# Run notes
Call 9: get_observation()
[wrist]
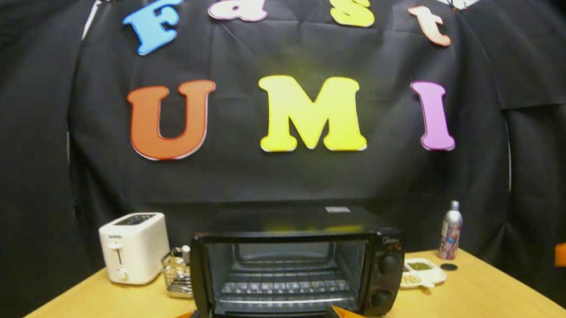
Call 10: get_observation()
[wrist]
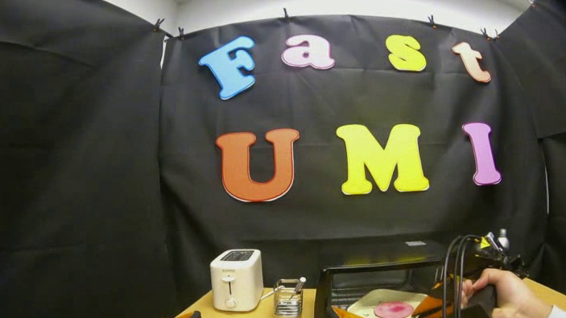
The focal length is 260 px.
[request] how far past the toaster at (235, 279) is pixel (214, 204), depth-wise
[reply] Close to 35 centimetres.
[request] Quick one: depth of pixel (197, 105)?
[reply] Roughly 100 centimetres from the viewpoint.
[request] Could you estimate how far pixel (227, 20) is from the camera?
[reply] The camera is 119 centimetres from pixel (227, 20).
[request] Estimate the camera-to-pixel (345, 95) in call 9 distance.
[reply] 81 centimetres or so.
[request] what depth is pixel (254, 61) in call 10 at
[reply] It's about 104 centimetres away.
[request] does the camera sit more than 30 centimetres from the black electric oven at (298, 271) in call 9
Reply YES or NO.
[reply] YES
